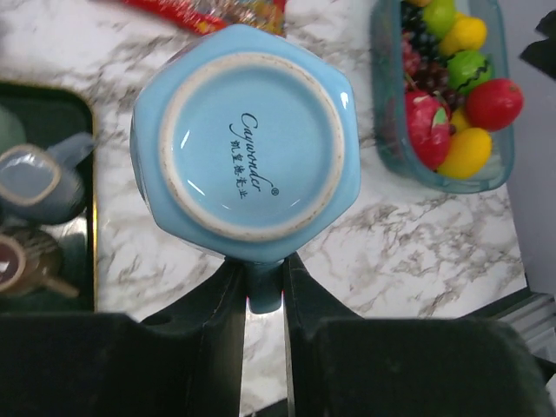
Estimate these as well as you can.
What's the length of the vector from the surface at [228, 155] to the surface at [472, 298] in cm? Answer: Around 64.2 cm.
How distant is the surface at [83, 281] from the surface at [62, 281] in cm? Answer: roughly 4.2 cm
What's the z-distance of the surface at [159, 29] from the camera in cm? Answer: About 41.1 cm.
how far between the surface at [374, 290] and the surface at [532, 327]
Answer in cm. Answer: Close to 39.6 cm.
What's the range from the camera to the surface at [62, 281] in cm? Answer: About 30.9 cm.
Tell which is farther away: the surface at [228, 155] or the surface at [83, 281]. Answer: It would be the surface at [83, 281].
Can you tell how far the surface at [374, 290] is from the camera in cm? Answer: Close to 51.0 cm.
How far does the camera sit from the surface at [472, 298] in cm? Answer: About 59.9 cm from the camera.
